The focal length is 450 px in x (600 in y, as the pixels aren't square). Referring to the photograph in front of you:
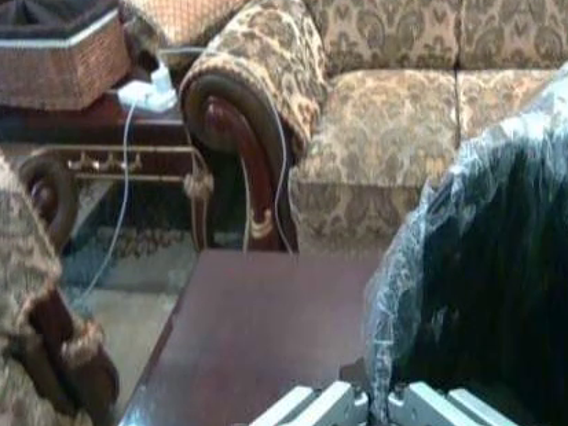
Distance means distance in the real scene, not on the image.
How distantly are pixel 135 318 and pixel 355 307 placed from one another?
3.679 ft

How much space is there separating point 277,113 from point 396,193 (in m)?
0.412

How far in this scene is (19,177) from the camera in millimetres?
1148

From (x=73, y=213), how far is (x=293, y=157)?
24.68 inches

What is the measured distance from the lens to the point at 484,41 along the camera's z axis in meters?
1.613

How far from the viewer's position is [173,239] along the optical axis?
6.514ft

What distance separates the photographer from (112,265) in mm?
1978

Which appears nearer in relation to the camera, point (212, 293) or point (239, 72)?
point (212, 293)

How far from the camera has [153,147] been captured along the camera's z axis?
1.692m

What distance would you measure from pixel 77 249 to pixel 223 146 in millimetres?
914

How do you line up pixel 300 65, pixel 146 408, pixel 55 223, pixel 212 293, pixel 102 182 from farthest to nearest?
pixel 102 182, pixel 300 65, pixel 55 223, pixel 212 293, pixel 146 408

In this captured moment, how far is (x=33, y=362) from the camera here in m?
1.131

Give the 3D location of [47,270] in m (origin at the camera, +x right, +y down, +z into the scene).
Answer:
(-0.552, 0.102, 1.143)

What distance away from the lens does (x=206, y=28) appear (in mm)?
1742

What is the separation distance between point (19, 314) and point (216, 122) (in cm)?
66.2

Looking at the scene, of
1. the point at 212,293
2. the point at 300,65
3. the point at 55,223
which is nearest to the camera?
the point at 212,293

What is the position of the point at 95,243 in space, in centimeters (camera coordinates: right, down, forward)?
(-80.0, 10.2, 205.8)

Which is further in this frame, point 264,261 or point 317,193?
point 317,193

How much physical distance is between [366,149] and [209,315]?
677 mm

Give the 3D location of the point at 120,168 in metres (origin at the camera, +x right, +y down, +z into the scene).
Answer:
(-0.595, -0.123, 1.760)

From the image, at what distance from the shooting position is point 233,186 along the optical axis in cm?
164.6

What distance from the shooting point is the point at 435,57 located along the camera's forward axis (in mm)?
1678
